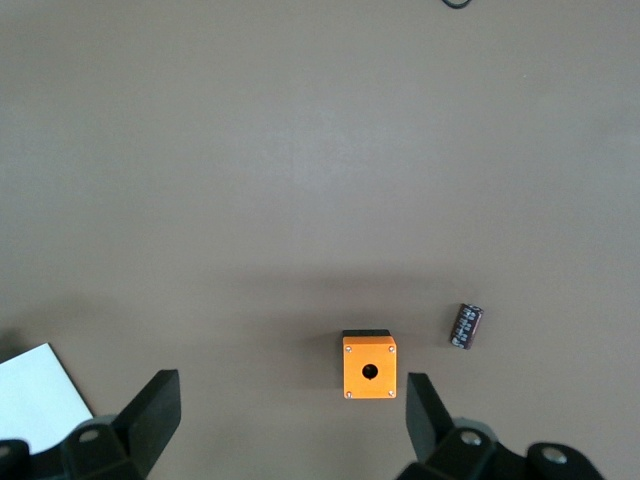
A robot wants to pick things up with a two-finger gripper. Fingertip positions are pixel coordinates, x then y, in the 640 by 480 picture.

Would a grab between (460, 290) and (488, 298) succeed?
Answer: No

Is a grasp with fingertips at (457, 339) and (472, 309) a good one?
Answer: No

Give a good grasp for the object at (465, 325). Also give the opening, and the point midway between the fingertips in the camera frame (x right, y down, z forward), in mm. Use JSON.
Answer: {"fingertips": [[450, 348], [479, 299]], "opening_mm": 86, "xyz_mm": [212, 124, 576]}

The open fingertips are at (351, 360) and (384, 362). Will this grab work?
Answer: No

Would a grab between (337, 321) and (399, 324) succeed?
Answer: No

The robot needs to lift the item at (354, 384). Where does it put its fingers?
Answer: [[336, 363], [398, 361]]

